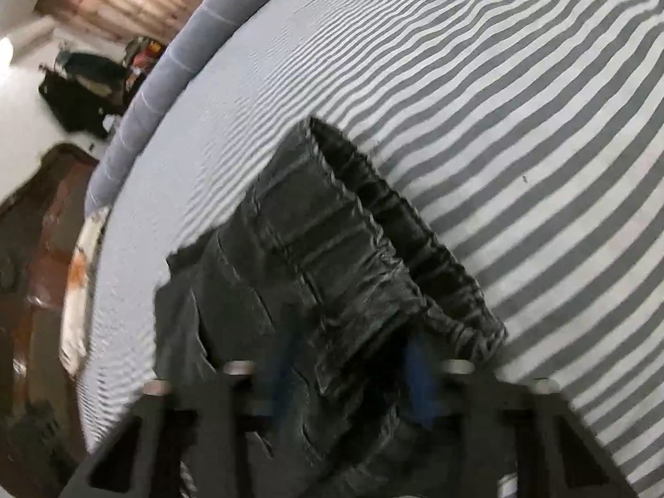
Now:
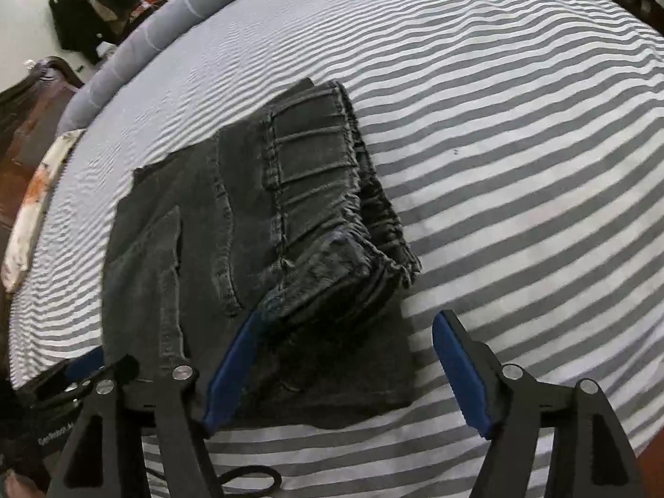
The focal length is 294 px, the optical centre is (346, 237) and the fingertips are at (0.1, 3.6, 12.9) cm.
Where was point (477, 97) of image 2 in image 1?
[524, 100]
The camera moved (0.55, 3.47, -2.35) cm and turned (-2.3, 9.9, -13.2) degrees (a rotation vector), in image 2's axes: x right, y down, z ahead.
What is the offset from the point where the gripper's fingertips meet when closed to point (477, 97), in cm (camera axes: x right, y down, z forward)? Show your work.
In image 1: (524, 100)
Lens distortion: too large to triangulate
Depth by eye ≈ 17.3 cm
Right of the camera ≈ 9.1 cm
Down from the camera ≈ -9.8 cm
From the fingertips = (right, down, depth) - fingertips = (9.1, -9.8, 17.3) - (0.1, 3.6, 12.9) = (9.0, -13.4, 4.4) cm
Would the fingertips close on that exact spot? no
